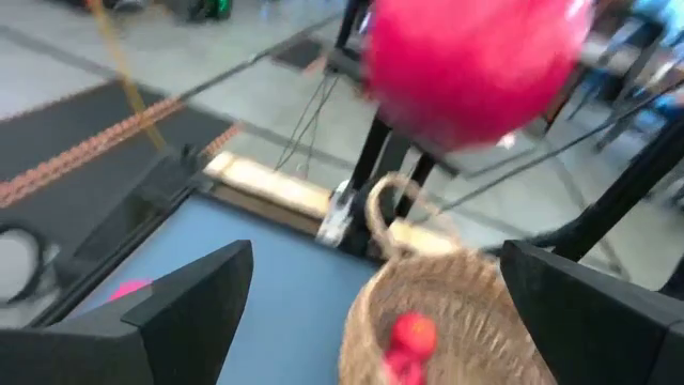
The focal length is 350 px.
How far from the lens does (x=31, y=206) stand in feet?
5.09

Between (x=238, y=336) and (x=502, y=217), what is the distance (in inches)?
102.10

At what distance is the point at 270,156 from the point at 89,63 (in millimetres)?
1676

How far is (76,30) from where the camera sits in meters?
3.05

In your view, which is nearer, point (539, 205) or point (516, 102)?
point (516, 102)

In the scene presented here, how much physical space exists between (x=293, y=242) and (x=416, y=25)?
63.3 cm

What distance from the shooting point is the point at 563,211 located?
3.10 metres

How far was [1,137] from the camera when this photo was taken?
71.98 inches

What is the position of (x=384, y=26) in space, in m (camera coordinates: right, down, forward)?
(0.014, -0.061, 0.124)

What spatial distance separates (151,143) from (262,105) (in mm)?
1078

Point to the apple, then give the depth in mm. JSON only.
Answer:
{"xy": [469, 64], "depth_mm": 110}

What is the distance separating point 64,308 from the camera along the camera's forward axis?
18.58 inches

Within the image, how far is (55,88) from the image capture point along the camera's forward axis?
2.30 metres

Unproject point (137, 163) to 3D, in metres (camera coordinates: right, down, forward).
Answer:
(-1.200, -0.189, 1.988)

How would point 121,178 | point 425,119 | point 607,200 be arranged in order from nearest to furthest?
point 425,119
point 607,200
point 121,178

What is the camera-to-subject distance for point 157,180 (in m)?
1.13

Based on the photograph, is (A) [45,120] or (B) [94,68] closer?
(A) [45,120]

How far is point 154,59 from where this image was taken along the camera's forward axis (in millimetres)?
3054
